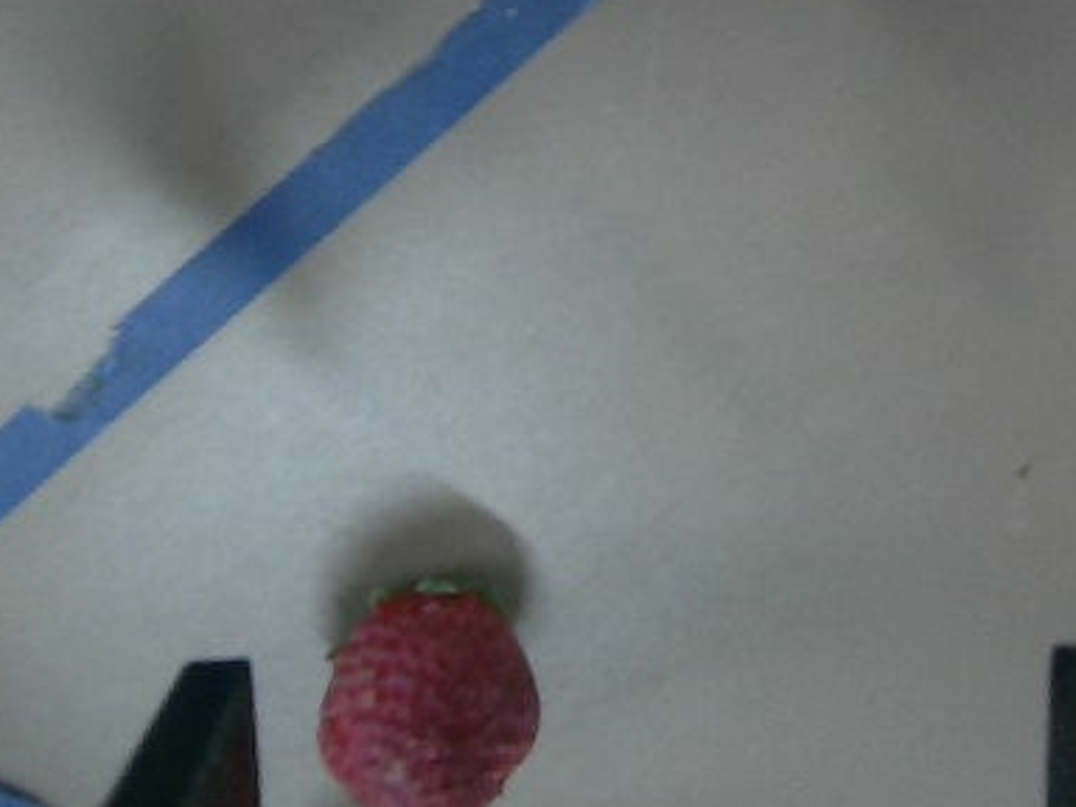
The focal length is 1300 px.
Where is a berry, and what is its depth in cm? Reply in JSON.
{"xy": [432, 707], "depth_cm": 17.3}
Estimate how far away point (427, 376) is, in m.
0.183
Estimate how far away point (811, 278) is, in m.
0.186
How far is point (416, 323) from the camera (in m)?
0.180
